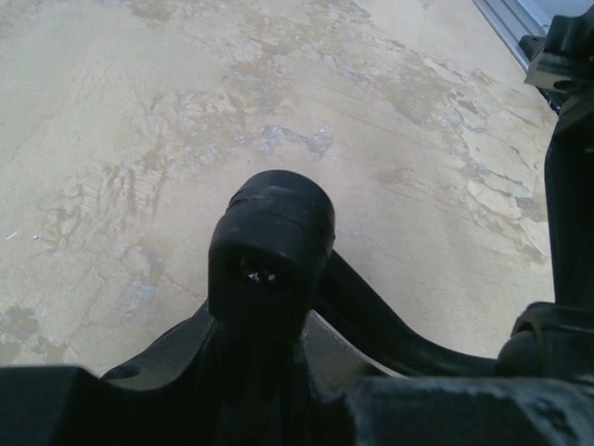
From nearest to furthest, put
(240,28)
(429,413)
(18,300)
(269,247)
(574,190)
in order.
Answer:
(429,413) → (269,247) → (574,190) → (18,300) → (240,28)

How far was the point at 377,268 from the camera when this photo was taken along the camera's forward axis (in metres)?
0.246

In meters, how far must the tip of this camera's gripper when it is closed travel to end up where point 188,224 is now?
0.112

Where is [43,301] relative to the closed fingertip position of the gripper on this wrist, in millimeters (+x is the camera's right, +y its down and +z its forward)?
(-117, 14, 50)

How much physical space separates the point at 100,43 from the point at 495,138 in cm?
36.0

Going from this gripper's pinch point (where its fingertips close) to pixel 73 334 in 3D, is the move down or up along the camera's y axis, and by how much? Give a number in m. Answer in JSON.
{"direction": "down", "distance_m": 0.028}

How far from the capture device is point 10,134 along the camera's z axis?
0.265 meters

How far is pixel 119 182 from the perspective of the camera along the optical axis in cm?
25.4

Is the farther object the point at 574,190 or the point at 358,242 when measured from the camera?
the point at 358,242

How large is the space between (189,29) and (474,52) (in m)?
0.314

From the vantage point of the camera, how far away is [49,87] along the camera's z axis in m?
0.302

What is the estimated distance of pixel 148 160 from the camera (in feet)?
0.889

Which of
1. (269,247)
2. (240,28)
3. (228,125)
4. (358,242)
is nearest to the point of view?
(269,247)

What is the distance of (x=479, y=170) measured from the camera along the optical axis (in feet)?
1.059

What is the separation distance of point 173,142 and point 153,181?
0.040m

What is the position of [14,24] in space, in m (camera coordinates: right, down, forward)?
(-0.253, -0.177, 0.347)

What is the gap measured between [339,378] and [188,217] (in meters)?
0.193

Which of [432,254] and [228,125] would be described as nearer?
[432,254]

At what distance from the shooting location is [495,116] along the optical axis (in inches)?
14.88

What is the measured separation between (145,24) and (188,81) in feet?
0.337

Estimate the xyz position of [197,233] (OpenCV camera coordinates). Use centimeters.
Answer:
(-6.1, 0.7, 24.0)

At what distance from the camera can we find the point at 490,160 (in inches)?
13.14

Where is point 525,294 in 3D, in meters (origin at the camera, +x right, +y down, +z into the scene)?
(0.143, 0.045, 0.253)

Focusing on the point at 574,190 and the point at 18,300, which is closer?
the point at 574,190

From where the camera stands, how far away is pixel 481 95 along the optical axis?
0.398m

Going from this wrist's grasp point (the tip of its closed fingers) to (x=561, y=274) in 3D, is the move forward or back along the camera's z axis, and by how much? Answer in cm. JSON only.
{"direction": "back", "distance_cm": 3.3}

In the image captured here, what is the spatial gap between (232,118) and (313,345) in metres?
0.254
